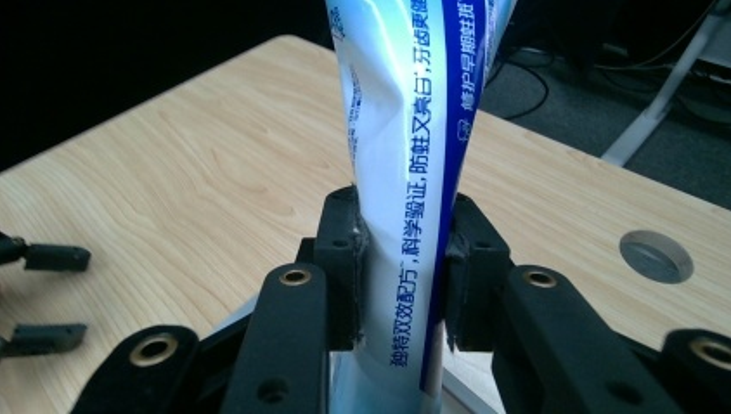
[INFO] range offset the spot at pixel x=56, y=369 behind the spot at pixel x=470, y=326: 7.1 inches
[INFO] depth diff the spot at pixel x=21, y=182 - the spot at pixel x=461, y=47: 12.5 inches
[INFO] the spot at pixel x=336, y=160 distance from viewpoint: 15.0 inches
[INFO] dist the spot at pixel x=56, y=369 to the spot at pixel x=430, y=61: 12.9 inches
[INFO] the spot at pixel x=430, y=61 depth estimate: 2.7 inches
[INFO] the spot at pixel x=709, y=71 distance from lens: 59.0 inches
